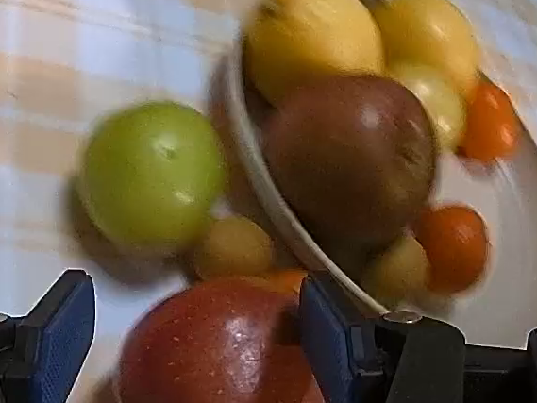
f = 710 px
Prompt: Am I right that the green apple is wider than 10 cm? Yes or no?
Response: no

Prompt: From this vantage point, how far off is the green apple?
Response: about 20 cm

